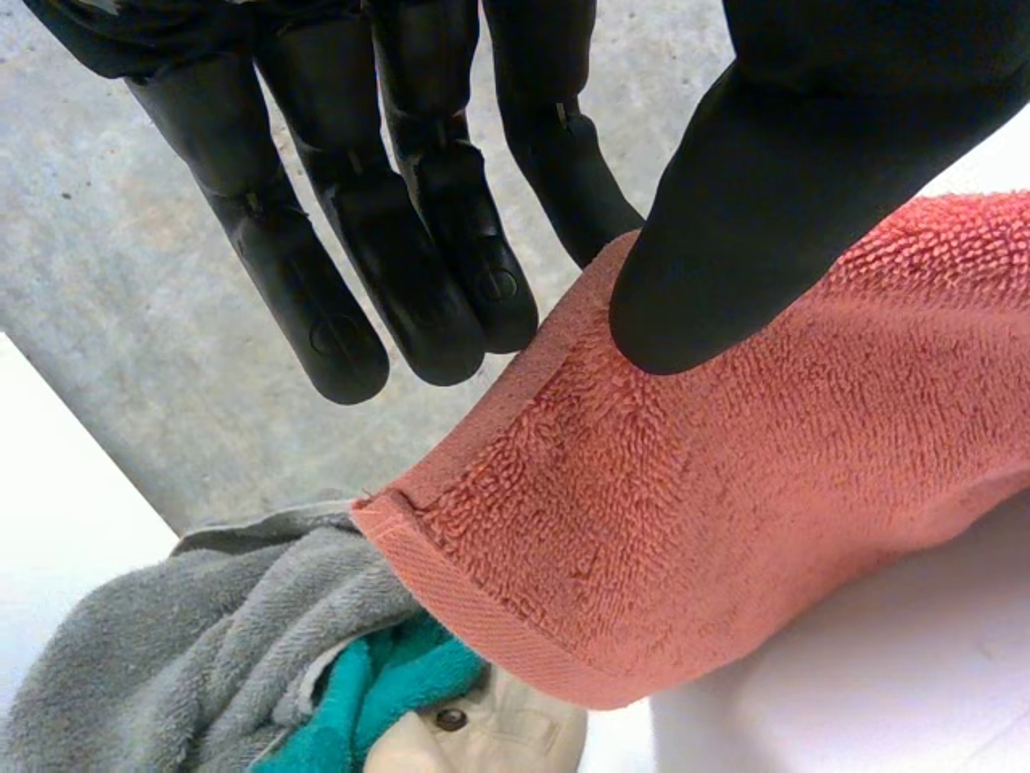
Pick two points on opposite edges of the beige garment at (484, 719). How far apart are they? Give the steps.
Real span ~ 8.9 cm
Endpoints: (401, 719), (586, 719)
Span in pixels = 586 - 401 = 185 px
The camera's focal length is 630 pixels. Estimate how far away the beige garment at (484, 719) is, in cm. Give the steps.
Distance = focal length * real span / span in pixels = 630 * 8.9 / 185 = 30.3 cm
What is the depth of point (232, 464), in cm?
67.5
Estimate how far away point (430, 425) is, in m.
0.698
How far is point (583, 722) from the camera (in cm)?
28.5
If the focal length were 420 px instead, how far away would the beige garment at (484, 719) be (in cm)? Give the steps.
Distance = focal length * real span / span in pixels = 420 * 8.9 / 185 = 20.2 cm
